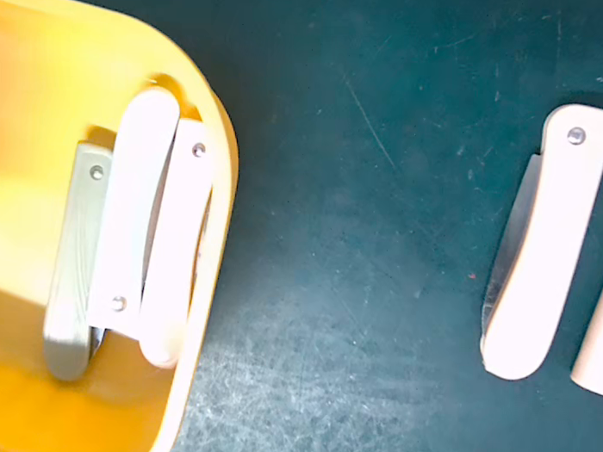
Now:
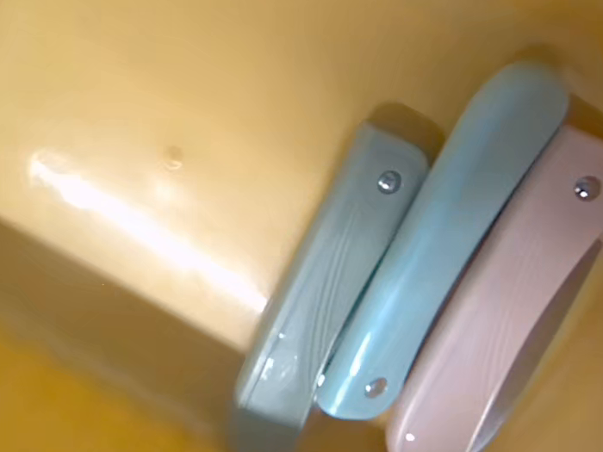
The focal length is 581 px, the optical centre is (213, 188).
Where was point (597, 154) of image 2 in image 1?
[199, 130]
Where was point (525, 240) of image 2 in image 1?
[177, 189]
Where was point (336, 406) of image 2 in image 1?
[101, 324]
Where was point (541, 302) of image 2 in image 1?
[195, 225]
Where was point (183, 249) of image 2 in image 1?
[5, 246]
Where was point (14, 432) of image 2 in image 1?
out of view
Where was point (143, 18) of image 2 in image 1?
out of view
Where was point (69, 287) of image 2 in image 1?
out of view
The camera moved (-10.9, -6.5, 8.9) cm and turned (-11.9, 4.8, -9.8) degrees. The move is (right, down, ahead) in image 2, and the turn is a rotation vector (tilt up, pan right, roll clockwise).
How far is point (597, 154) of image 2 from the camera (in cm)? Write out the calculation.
In image 1: (199, 130)
Lens distortion: small
With the camera's turn undone = (199, 130) rotated by (11.9, -4.8, 9.8) degrees = (170, -2)
Disparity in x = 170 - 597 = -427 px
Pixels from centre = 170 - 213 = -43 px
Depth = (focal length * move right - pixels from centre * move ahead) / disparity = (581 * (-10.9) - (-43) * 8.9) / (-427) = (-6332.9 - (-382.7)) / (-427) = -5950.2 / (-427) = 13.9 cm
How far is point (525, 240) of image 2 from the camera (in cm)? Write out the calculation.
In image 1: (177, 189)
Lens distortion: small
With the camera's turn undone = (177, 189) rotated by (11.9, -4.8, 9.8) degrees = (137, 56)
Disparity in x = 137 - 525 = -388 px
Pixels from centre = 137 - 213 = -76 px
Depth = (focal length * move right - pixels from centre * move ahead) / disparity = (581 * (-10.9) - (-76) * 8.9) / (-388) = (-6332.9 - (-676.4)) / (-388) = -5656.5 / (-388) = 14.6 cm
